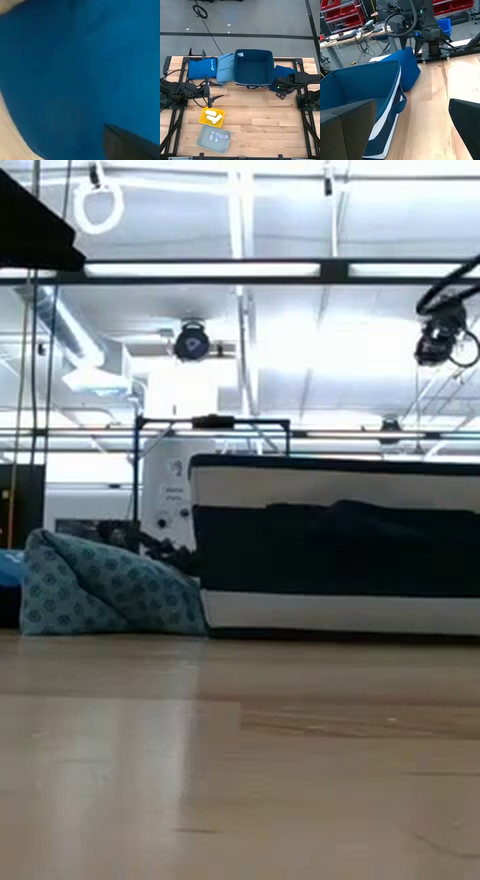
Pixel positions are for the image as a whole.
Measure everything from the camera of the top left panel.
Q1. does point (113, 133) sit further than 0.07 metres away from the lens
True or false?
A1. true

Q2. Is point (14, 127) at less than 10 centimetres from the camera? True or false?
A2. false

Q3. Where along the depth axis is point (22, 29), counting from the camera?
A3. around 19.1 centimetres

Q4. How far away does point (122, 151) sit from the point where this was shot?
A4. around 9.2 centimetres

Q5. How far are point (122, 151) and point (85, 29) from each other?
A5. around 11.9 centimetres

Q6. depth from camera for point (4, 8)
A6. around 20.9 centimetres

